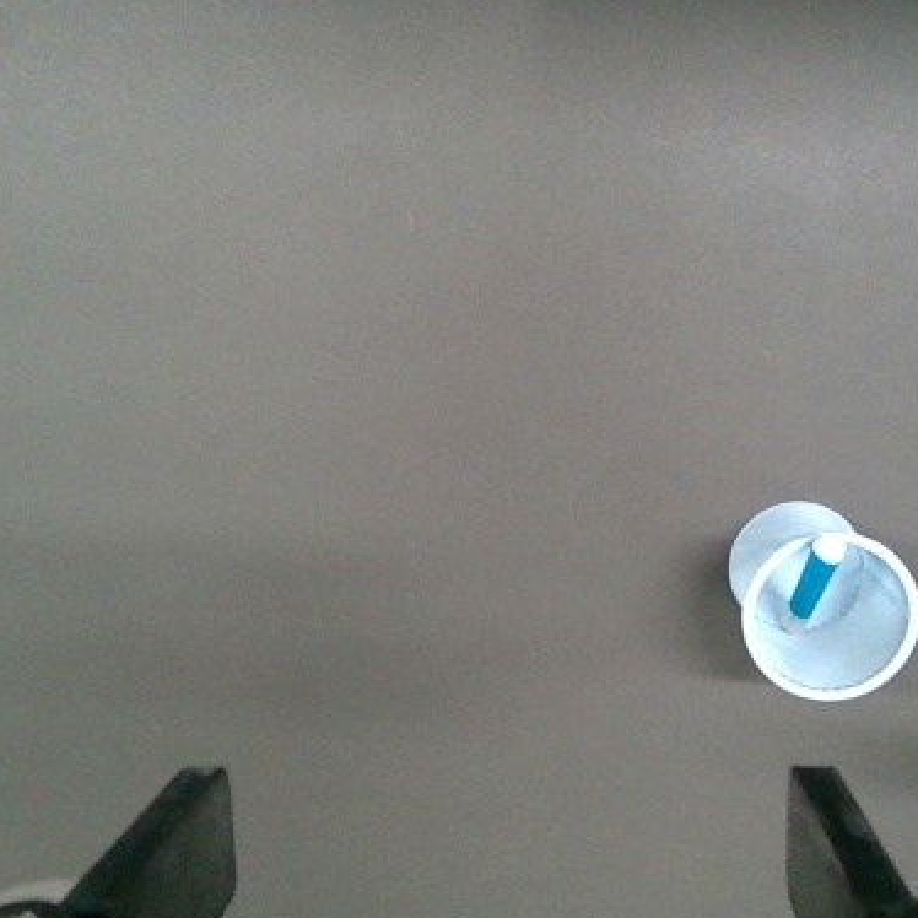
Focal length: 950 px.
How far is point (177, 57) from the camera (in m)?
0.537
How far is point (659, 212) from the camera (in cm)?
54.4
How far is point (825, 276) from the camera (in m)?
0.547
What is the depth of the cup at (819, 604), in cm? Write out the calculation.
True span ≈ 11.7 cm
Opposite edges: (744, 530), (890, 675)
Span in the image = √((890 - 744)² + (675 - 530)²) = 206 px
Distance from the camera = focal length · true span / span in the image = 950 · 11.7 / 206 = 54.0 cm
